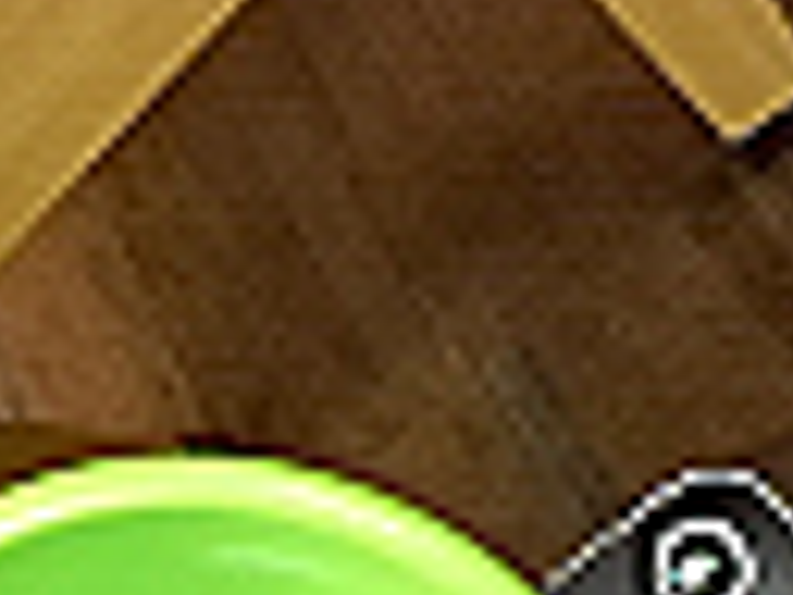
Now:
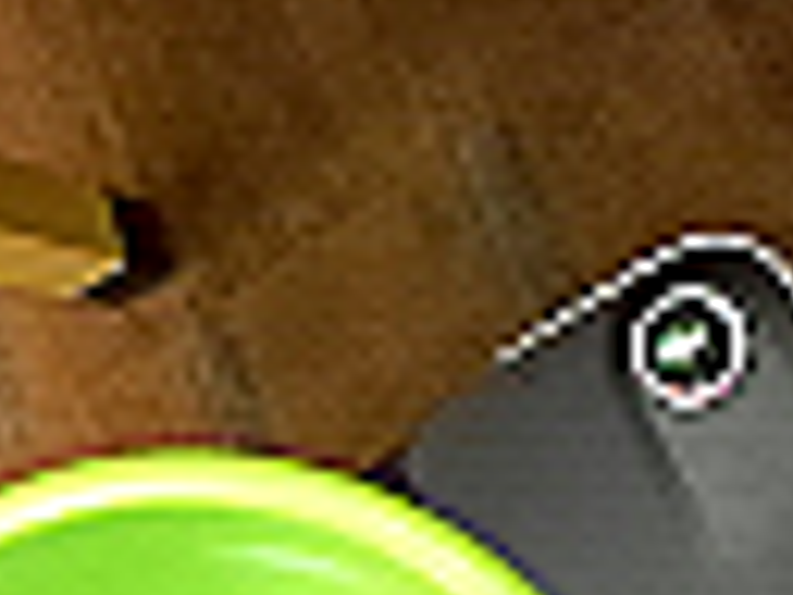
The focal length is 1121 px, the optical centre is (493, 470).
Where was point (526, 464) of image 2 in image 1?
out of view
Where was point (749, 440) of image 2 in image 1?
out of view
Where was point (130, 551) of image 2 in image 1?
moved
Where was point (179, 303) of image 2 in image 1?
hidden
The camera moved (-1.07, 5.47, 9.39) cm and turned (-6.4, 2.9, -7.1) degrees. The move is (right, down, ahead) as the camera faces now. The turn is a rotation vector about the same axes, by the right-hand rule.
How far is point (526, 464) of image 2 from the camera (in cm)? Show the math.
In image 1: out of view, so can't triangulate
Depth by eye ≈ 55.8 cm
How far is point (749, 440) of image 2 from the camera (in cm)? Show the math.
In image 1: out of view, so can't triangulate
Depth by eye ≈ 49.7 cm
